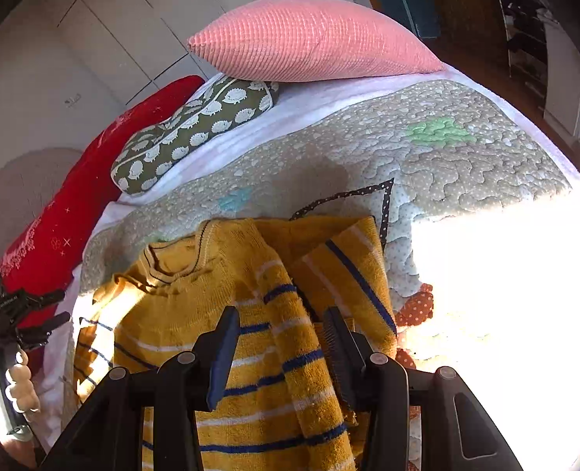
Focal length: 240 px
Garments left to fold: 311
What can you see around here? I can see a striped yellow garment, a quilted bed cover, several pillows, and black gripper fingers.
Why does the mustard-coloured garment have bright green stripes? Its stripes are actually dark blue and a pale whitish shade, not bright green.
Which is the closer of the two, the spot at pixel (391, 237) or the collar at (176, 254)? The spot at pixel (391, 237)
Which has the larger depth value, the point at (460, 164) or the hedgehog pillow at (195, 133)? The hedgehog pillow
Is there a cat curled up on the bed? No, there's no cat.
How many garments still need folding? There are 311 garments left to fold.
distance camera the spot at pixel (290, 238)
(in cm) 20.9 cm
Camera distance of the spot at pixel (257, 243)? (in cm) 18.5 cm
